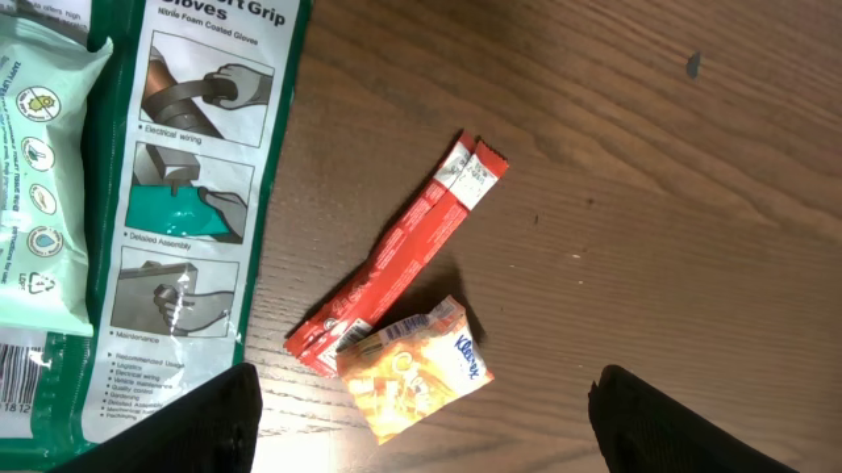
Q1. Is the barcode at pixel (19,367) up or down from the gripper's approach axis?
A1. down

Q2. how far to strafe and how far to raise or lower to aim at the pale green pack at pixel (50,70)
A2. left by 13.7 cm; up by 5.9 cm

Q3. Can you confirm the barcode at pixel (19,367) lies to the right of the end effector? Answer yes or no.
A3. no

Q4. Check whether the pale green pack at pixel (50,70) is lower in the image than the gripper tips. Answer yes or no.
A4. no

